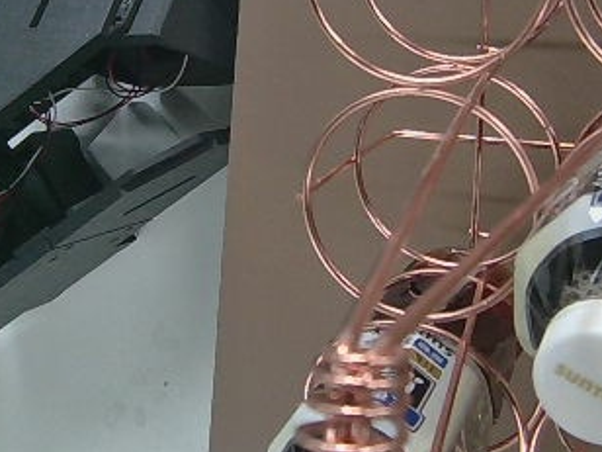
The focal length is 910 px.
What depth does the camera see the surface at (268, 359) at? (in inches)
approximately 21.4 inches
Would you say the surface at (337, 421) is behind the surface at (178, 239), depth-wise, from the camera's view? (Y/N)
N
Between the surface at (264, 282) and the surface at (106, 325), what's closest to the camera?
the surface at (264, 282)
